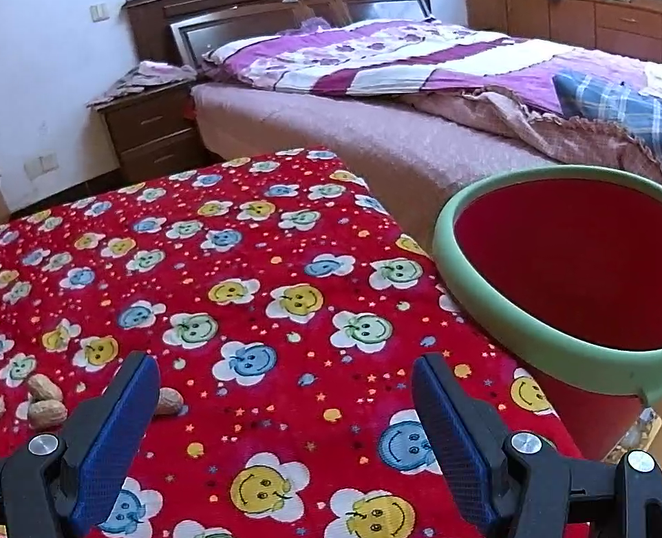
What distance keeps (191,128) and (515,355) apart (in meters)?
1.857

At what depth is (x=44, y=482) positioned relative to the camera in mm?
58

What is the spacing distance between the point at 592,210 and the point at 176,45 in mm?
2035

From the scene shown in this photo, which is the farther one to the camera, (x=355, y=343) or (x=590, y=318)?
(x=590, y=318)

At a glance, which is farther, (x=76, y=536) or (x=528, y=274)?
(x=528, y=274)

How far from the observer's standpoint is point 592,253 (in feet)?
1.233

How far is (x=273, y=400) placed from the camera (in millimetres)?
222

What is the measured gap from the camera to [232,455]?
19.6 cm

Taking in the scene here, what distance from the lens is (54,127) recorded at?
169.1 centimetres

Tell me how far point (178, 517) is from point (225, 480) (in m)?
0.030

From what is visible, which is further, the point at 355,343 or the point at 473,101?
the point at 473,101

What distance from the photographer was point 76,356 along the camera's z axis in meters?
0.261

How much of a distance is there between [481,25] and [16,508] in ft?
12.088

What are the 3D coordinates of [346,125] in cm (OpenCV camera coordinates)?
(4.2, -34.8, 99.8)

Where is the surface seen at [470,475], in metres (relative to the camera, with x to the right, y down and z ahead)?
(0.029, 0.042, 0.077)

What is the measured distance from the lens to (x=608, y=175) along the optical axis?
0.338 meters

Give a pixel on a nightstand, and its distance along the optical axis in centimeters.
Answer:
(155,126), 170.8 centimeters

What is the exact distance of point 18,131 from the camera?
1.586 m

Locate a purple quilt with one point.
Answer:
(437, 65)
